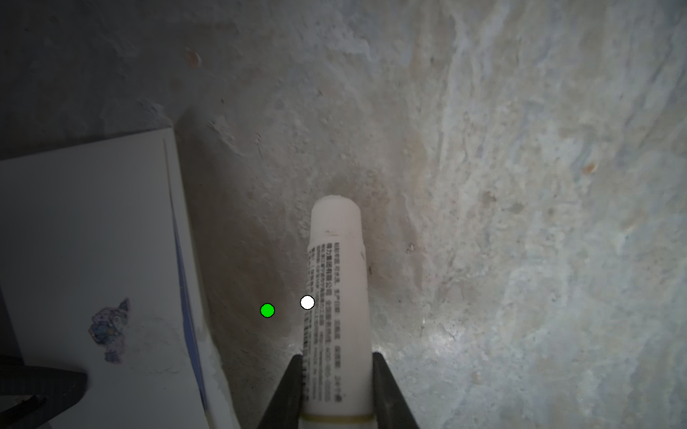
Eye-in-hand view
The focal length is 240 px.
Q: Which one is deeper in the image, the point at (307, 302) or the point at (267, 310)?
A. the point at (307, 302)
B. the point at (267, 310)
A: B
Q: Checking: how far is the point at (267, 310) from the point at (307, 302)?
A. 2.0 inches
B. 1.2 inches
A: A
